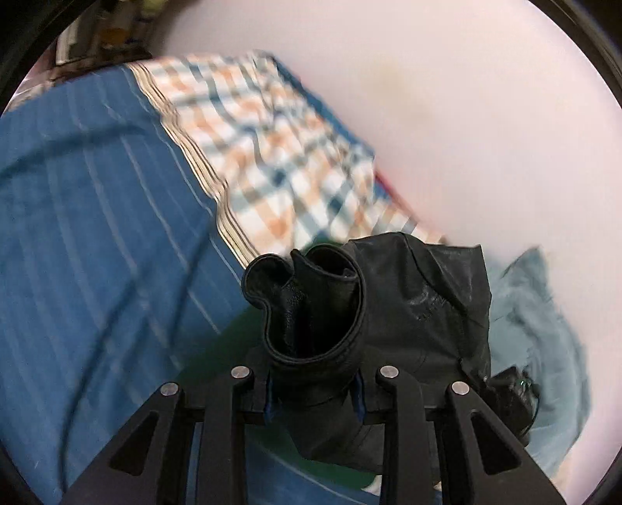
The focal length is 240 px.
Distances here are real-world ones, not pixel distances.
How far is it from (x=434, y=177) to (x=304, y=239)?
0.558 m

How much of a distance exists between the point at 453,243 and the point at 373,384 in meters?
0.854

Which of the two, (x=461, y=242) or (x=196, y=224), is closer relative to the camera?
(x=196, y=224)

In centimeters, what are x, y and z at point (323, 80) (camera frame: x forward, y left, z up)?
(64.4, -3.4, 62.8)

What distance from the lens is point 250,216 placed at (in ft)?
1.143

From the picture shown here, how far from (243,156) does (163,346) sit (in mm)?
333

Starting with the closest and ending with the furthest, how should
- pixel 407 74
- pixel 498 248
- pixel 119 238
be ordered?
pixel 119 238
pixel 407 74
pixel 498 248

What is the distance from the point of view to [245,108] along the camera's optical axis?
0.437m

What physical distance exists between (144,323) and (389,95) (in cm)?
82.7

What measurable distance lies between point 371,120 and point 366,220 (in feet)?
1.303

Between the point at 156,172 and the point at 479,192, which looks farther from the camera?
the point at 479,192

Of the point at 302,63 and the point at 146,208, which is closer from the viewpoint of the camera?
the point at 146,208

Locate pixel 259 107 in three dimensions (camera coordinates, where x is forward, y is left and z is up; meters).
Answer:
(0.466, 0.125, 0.366)

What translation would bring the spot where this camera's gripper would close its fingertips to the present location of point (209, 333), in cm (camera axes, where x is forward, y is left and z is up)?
(11.3, 11.6, -4.4)

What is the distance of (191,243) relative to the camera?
0.268 metres

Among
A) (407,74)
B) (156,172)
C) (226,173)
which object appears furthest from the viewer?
(407,74)

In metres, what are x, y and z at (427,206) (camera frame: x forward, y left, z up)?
(0.744, -0.392, 0.198)

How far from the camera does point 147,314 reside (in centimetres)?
20.1

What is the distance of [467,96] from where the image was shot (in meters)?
0.478

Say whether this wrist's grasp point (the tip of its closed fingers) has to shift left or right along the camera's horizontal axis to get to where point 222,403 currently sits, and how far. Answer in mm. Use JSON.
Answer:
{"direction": "left", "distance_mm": 27}

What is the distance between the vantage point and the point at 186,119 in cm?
32.6

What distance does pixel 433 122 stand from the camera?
0.584m

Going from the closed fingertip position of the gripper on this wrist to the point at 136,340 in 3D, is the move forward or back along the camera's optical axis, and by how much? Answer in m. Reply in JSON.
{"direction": "forward", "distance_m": 0.052}

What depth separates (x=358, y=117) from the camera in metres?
0.679

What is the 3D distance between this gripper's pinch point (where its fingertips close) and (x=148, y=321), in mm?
185

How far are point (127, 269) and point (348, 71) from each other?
0.815 meters

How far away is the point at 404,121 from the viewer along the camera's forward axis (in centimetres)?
62.3
